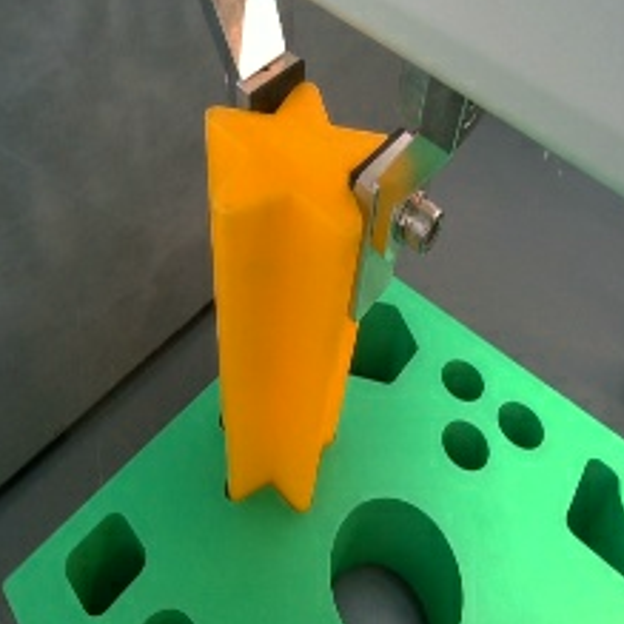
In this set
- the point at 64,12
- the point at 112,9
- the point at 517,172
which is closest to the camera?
the point at 64,12

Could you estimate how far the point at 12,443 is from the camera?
23.3cm

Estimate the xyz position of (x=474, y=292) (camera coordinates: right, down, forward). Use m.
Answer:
(0.126, -0.011, 0.356)

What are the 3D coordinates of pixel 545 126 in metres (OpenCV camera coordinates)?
(0.035, -0.021, 0.069)

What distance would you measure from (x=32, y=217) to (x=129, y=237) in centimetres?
5.7

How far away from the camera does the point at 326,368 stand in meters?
0.138

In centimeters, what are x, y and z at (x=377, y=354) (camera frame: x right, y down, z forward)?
(4.2, 2.1, 28.9)

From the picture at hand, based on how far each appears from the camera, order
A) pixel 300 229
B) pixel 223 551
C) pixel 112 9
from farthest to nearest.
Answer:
1. pixel 112 9
2. pixel 223 551
3. pixel 300 229

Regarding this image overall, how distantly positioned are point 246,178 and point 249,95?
2.5cm

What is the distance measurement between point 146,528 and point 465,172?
15.63 inches

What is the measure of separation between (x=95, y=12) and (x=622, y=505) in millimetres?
359

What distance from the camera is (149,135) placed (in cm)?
30.3

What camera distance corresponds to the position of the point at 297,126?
0.131 m

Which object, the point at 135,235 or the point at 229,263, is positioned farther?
the point at 135,235

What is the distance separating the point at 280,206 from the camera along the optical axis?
0.116m

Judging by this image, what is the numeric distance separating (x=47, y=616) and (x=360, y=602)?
0.136 m

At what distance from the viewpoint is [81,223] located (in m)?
0.268

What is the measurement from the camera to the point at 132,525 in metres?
0.179

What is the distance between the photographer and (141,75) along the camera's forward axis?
30.3 cm

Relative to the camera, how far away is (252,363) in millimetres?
144

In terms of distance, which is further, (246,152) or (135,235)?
(135,235)

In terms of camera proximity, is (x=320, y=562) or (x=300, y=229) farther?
(x=320, y=562)

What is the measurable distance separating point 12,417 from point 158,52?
0.673ft
